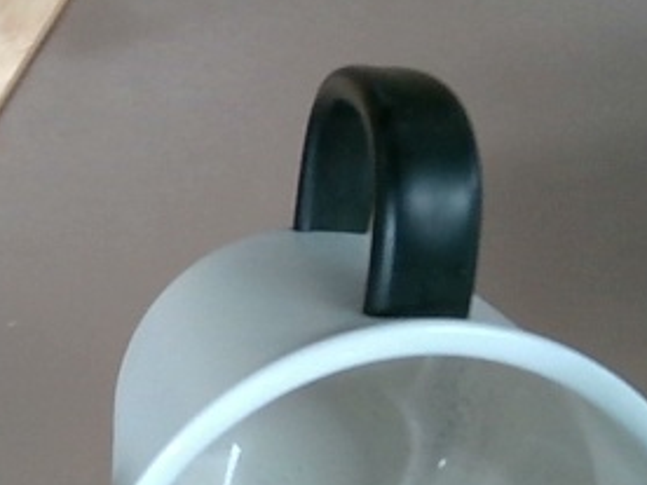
Depth estimate for the spot at 484,97, please. (in m) 0.484
Depth estimate for the spot at 613,179, please. (in m) 0.491
Depth estimate for the spot at 357,19, please. (in m) 0.476
Depth estimate for the spot at 563,312, please. (in m) 0.505
Depth estimate for the spot at 500,153, please. (in m) 0.490
